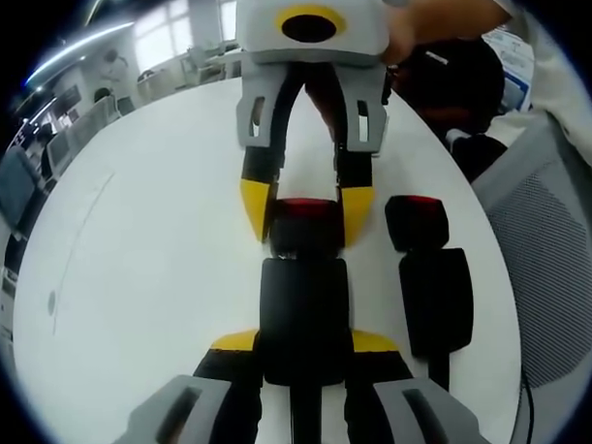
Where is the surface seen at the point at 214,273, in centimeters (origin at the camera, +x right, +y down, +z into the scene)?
(-6.3, 4.0, 14.6)

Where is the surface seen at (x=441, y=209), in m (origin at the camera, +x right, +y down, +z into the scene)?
(0.117, -0.011, 0.135)

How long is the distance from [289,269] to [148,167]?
0.272 meters

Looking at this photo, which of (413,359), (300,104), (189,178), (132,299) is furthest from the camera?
(300,104)

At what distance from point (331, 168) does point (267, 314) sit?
6.52 inches

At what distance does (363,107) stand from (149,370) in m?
0.245

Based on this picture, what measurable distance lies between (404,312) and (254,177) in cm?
14.5

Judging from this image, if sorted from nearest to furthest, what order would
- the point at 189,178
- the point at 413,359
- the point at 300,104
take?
the point at 413,359, the point at 189,178, the point at 300,104

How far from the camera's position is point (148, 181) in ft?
0.709

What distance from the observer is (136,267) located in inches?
5.81

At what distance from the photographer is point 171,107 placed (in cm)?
39.4

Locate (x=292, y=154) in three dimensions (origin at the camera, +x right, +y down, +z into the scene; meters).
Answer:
(-0.005, -0.078, 0.228)

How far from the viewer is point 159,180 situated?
0.705ft

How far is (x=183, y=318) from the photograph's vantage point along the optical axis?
4.91 inches

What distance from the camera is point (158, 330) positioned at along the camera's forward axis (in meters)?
0.117

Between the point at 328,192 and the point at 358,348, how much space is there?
143mm

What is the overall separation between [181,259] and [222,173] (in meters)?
0.106

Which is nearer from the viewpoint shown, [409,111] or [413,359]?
[413,359]

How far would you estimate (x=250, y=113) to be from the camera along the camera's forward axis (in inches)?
4.79

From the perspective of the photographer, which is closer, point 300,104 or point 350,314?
point 350,314

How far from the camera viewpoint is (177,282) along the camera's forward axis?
0.464 ft

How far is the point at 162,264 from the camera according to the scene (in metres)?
0.150
